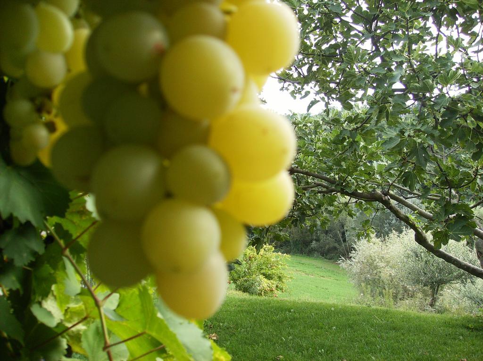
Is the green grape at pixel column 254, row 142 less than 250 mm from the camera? Yes
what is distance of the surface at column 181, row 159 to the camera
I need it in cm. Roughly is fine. 13 cm
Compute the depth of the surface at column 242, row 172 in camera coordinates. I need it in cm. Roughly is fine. 13 cm
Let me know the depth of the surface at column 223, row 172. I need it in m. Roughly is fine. 0.13 m
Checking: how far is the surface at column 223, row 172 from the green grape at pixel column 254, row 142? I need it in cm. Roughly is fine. 1 cm
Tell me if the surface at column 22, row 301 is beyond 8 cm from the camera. Yes
